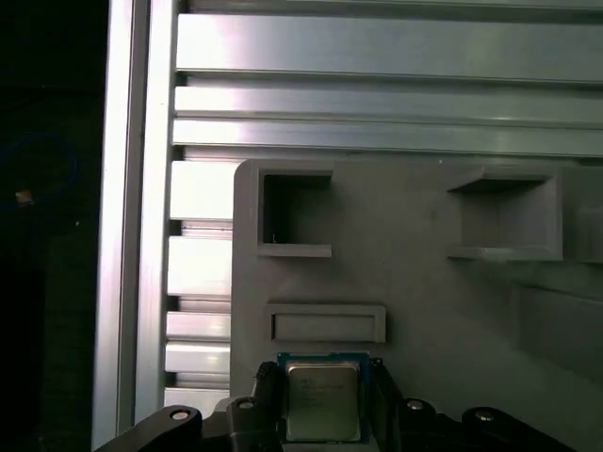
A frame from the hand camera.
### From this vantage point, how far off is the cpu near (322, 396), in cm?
14.5 cm

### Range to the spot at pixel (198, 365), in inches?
7.7 in

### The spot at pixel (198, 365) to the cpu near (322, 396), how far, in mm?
80 mm

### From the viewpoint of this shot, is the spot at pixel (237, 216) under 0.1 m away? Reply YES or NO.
NO

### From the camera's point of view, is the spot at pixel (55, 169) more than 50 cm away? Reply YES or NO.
YES

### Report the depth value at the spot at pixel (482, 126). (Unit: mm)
197 mm

